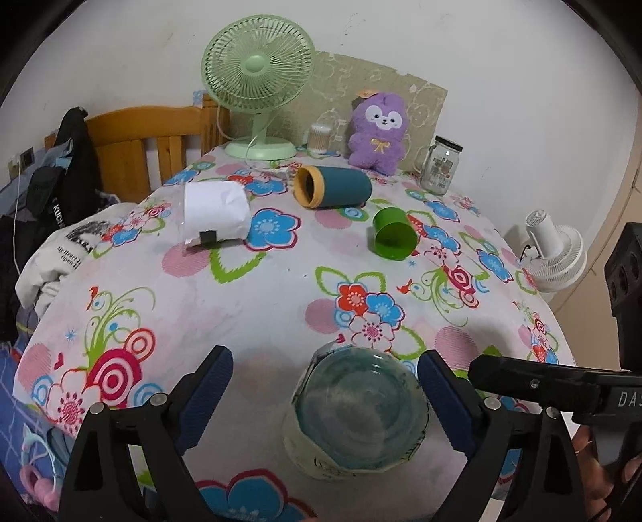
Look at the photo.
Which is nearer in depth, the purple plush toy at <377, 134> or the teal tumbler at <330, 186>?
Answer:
the teal tumbler
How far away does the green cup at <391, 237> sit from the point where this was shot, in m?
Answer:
approx. 0.295 meters
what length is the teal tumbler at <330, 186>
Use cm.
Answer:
approx. 12.2 centimeters
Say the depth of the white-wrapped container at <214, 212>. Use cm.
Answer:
approx. 21.2 centimeters
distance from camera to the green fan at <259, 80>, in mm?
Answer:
approx. 326 millimeters
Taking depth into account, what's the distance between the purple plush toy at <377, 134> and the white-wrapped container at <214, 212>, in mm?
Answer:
approx. 452 millimeters
